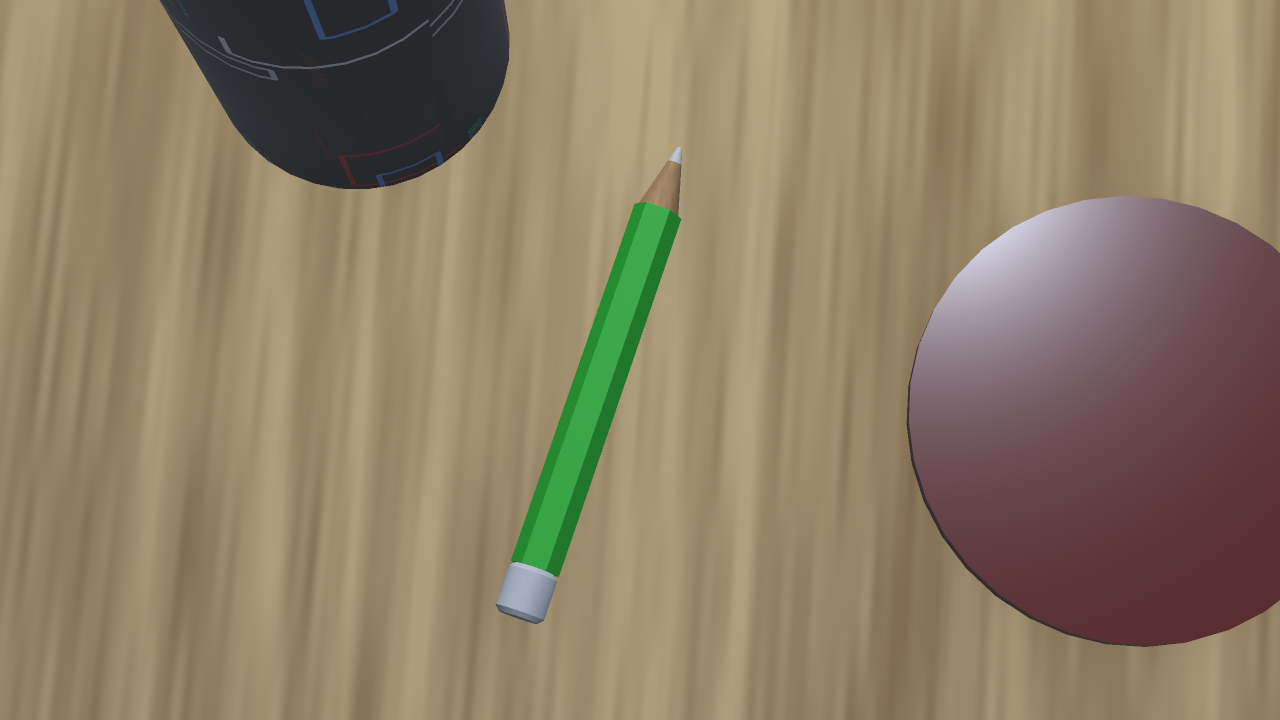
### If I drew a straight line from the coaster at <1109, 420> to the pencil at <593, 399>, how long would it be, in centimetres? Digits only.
10.2

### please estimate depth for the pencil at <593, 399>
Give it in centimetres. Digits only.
45.1

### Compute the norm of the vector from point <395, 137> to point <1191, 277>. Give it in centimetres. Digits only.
16.1

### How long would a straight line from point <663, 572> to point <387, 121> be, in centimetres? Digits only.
10.5

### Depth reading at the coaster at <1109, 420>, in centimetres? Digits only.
45.6

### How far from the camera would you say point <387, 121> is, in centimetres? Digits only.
42.3

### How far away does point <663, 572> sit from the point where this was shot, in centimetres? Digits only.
45.4

